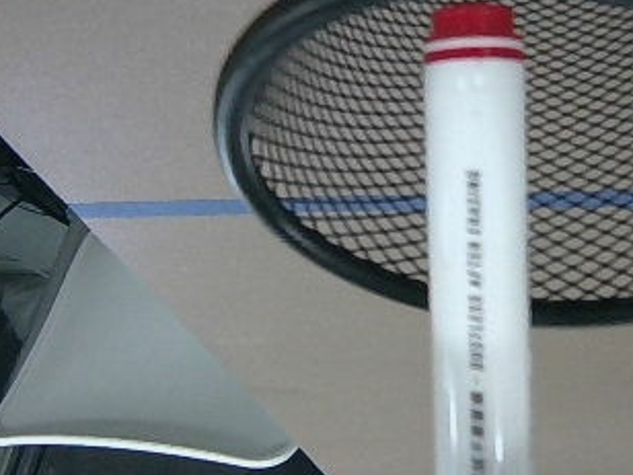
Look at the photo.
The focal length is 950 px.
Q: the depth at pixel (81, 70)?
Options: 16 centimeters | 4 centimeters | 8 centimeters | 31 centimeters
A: 31 centimeters
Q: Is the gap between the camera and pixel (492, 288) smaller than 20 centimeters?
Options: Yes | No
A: Yes
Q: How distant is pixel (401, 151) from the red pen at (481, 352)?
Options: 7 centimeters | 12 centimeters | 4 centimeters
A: 7 centimeters
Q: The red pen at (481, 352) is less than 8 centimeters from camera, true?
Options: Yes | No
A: No
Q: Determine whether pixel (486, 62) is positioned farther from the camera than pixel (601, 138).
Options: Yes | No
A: No
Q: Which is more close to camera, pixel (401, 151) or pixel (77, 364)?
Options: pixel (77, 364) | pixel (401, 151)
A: pixel (401, 151)
